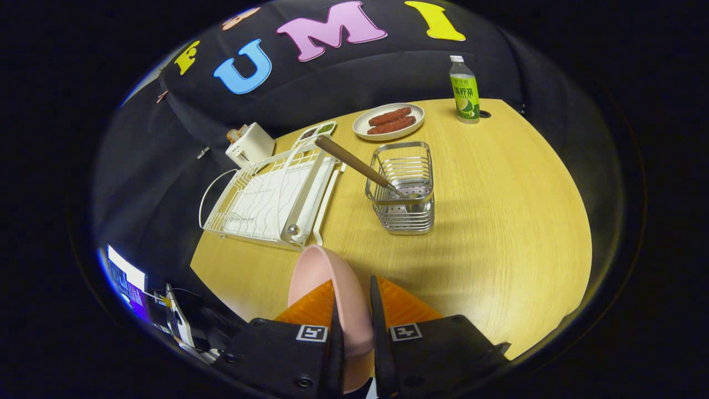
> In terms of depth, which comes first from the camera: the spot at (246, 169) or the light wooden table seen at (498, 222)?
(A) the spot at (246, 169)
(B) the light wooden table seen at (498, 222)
(B)
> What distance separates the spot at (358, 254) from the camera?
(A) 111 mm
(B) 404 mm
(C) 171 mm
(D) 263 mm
(D)
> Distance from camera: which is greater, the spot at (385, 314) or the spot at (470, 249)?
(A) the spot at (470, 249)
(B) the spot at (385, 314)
(A)
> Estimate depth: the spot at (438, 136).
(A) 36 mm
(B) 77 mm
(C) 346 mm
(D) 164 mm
(C)
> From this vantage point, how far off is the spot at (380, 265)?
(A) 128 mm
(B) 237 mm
(B)
